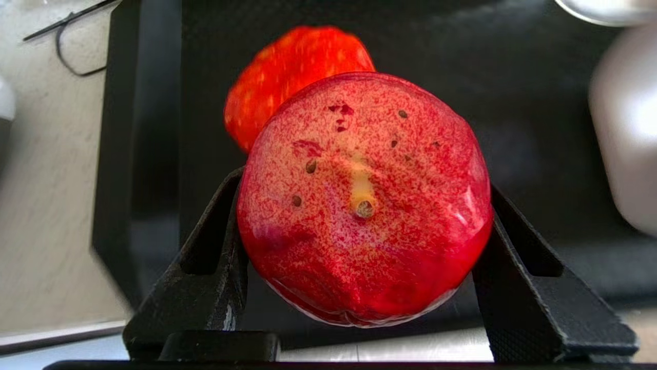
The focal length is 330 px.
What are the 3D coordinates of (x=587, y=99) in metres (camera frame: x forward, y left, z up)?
(0.179, -0.140, 0.047)

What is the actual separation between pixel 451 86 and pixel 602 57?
0.265 feet

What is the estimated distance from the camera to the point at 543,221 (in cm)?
16.7

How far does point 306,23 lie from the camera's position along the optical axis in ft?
0.749

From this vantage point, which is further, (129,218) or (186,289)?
(129,218)

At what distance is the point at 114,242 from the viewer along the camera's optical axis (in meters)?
0.182

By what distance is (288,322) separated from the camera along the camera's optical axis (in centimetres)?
17.1

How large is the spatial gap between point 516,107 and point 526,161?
0.032 metres

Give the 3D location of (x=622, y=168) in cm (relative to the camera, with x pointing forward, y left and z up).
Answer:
(15.8, -14.1, 0.9)

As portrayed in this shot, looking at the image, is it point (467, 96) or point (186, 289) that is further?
point (467, 96)

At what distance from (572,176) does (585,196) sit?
0.039ft

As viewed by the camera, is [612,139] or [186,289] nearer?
[186,289]

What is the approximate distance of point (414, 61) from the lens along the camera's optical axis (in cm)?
20.3

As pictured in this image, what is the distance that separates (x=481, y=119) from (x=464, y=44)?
1.97 inches

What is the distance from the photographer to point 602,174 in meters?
0.169

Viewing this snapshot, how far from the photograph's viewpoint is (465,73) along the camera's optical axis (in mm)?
195

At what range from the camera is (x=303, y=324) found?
17.0 cm

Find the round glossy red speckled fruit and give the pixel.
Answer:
[364,200]
